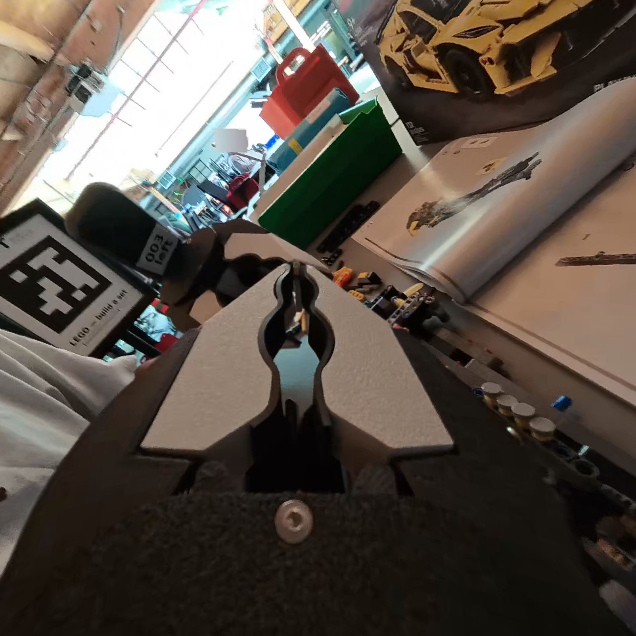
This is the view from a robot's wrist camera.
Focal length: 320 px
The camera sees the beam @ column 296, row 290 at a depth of 14 centimetres.
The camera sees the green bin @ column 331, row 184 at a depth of 55 centimetres.
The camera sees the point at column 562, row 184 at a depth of 22 centimetres.
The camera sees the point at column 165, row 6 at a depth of 426 centimetres.
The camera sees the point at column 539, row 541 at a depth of 5 centimetres.
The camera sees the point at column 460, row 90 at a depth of 37 centimetres.
